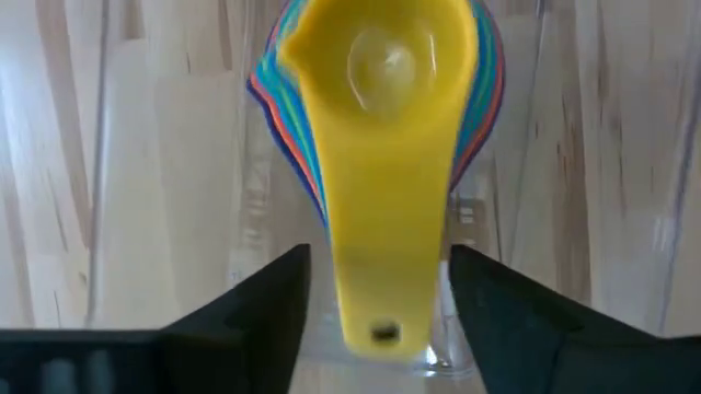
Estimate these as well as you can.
Tell me the distance from the viewpoint to the spot at pixel column 103, row 97. Tell me briefly.
It's 7.6 inches away.
Determine the distance from the spot at pixel column 390, row 233 to the spot at pixel column 103, row 97. Tell me briefly.
Just about 7.2 inches.
Estimate the real-world distance between the spot at pixel column 260, row 152 and the spot at pixel column 559, row 140. Tell me briefly.
Best guess: 6.0 inches.
nearer the camera? the spot at pixel column 390, row 233 or the spot at pixel column 26, row 148
Tell me briefly.
The spot at pixel column 390, row 233 is nearer the lens.
How much distance separates the camera from the spot at pixel column 249, row 266? Tell me briefly.
Maybe 7.6 inches.
Range to the spot at pixel column 199, row 47? Tell me briefly.
It's 7.4 inches away.
What is the direct line distance between the spot at pixel column 199, row 47 and the spot at pixel column 249, row 266? Tell me briefly.
Straight line: 4.7 inches.
At what distance from the camera does the spot at pixel column 559, row 140 appear? Tell me briefly.
It's roughly 6.9 inches from the lens.
